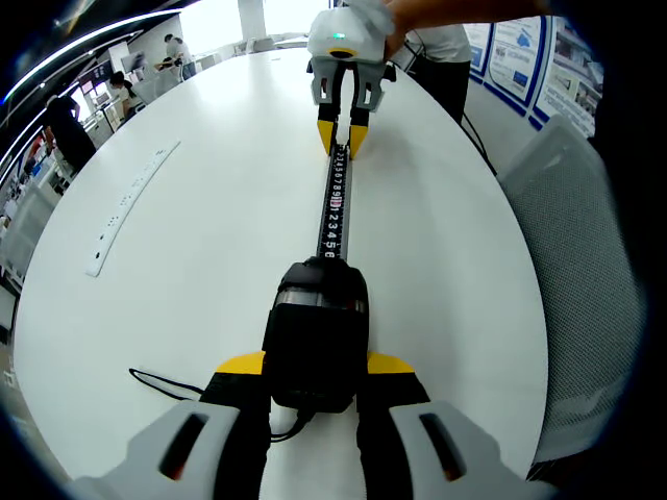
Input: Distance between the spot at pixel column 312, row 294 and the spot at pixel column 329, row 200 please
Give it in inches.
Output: about 6 in
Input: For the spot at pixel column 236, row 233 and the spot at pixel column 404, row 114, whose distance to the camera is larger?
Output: the spot at pixel column 404, row 114
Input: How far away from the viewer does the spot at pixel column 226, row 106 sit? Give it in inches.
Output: about 16 in
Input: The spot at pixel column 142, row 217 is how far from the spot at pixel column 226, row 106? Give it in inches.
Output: about 14 in
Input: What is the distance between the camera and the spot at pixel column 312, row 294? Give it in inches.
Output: about 3 in
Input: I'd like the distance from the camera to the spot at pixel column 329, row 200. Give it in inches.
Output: about 9 in
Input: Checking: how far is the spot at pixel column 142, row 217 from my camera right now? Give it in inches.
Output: about 9 in
